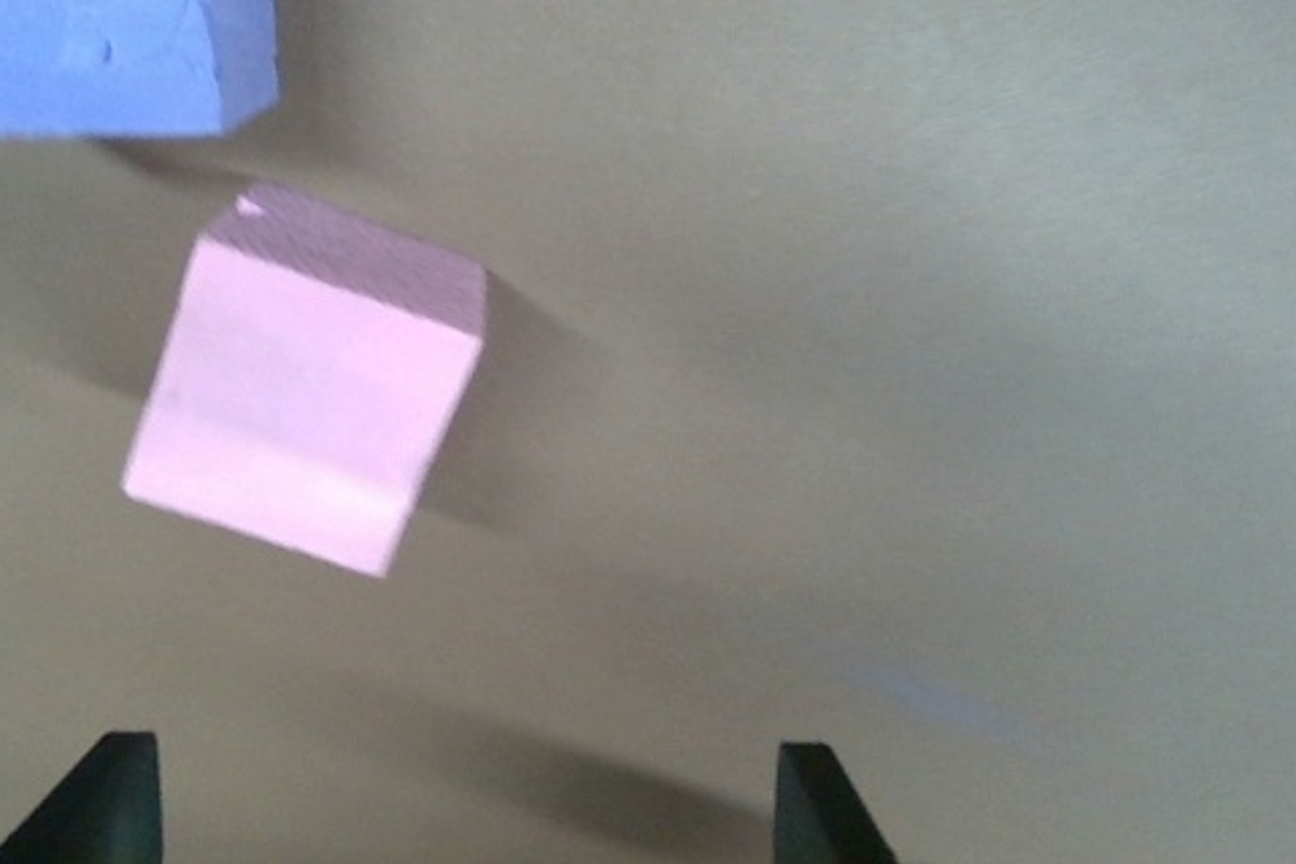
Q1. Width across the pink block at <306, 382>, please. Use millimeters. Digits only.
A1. 61

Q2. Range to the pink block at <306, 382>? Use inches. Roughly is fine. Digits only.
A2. 9

